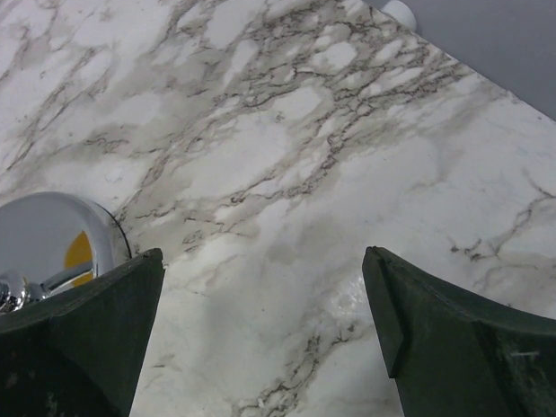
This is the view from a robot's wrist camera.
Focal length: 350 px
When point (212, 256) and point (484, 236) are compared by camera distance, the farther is point (212, 256).
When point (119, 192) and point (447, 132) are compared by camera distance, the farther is point (119, 192).
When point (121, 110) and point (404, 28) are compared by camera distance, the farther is point (121, 110).
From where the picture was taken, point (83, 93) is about 29.3 centimeters away.
